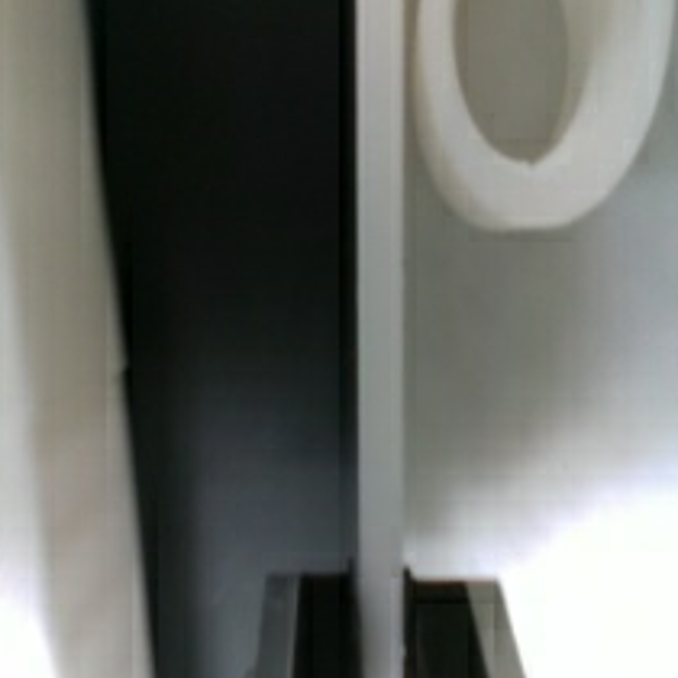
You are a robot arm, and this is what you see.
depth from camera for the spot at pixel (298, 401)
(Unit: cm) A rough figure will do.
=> Its depth is about 11 cm.
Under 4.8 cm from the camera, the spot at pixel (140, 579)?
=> No.
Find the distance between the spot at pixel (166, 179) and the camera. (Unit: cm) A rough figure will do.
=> Depth: 11 cm.
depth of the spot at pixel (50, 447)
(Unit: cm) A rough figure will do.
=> 9 cm, roughly.
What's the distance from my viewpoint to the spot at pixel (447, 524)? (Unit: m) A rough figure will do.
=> The spot at pixel (447, 524) sits about 0.09 m away.
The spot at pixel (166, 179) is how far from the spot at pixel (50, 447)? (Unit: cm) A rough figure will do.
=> About 4 cm.
